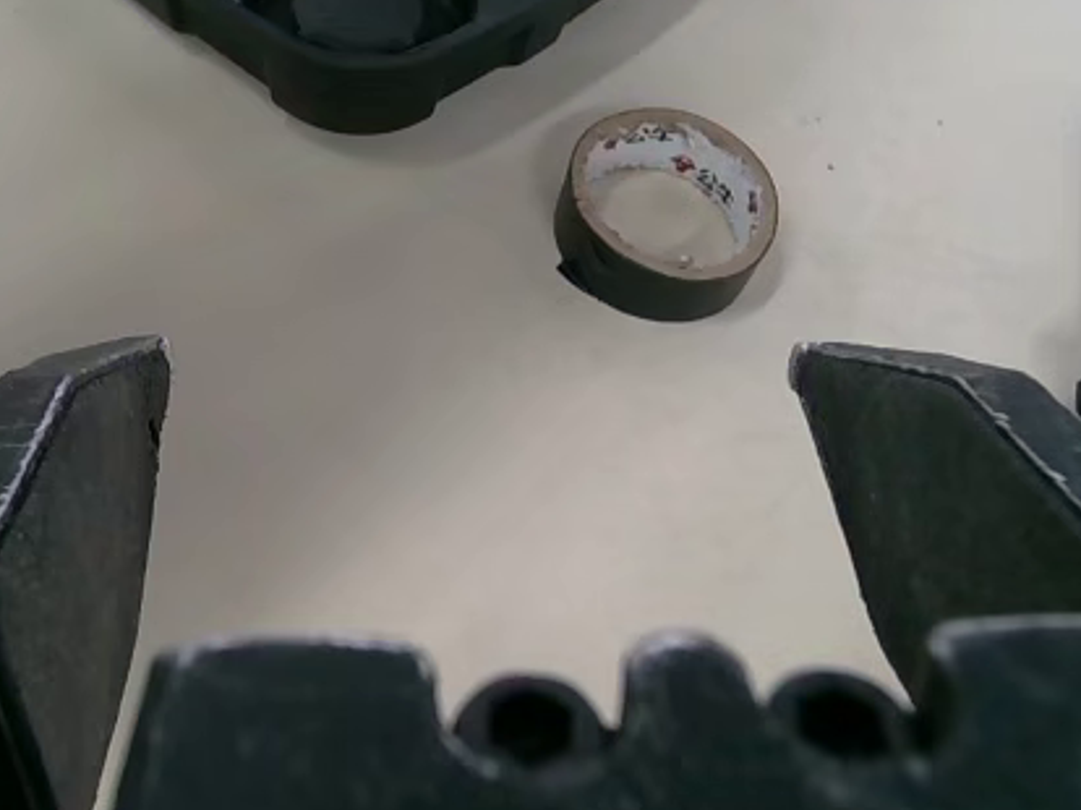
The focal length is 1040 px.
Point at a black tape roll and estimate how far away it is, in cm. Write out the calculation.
Location: (654, 139)
Edge pixels: (566, 182), (769, 250)
Size in pixels = sqrt((769 - 566)^2 + (250 - 182)^2) = 214 px
True size: about 4.8 cm
Depth = focal length * true size / size in pixels = 1040 * 4.8 / 214 = 23.3 cm
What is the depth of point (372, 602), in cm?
19.3
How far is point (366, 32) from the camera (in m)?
0.25
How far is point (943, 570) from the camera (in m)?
0.08
